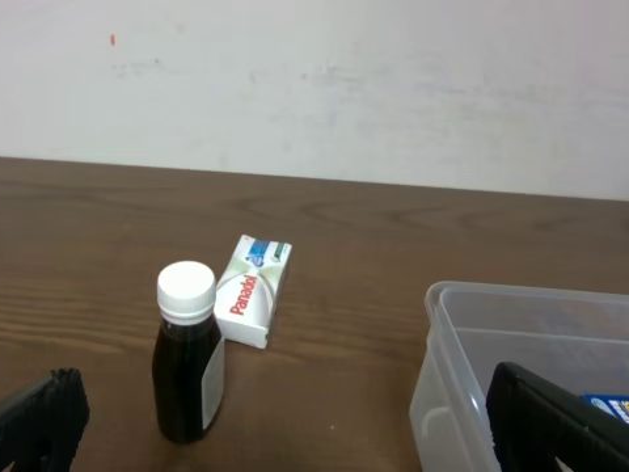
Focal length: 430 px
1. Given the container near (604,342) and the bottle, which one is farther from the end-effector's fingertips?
The container
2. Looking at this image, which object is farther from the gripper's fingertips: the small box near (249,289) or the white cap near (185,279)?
The small box
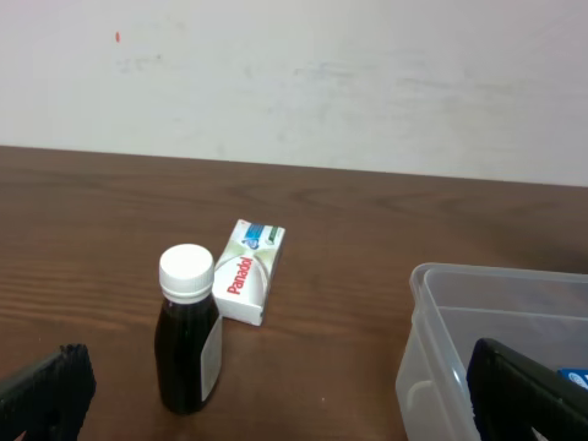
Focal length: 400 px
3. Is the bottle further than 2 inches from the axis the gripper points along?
Yes
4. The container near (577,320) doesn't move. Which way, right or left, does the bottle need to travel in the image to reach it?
Right
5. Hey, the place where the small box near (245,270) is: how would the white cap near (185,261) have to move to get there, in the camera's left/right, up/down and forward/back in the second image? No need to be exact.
Right: 1 inch, down: 1 inch, forward: 5 inches
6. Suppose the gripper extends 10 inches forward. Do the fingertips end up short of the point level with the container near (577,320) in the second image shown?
No
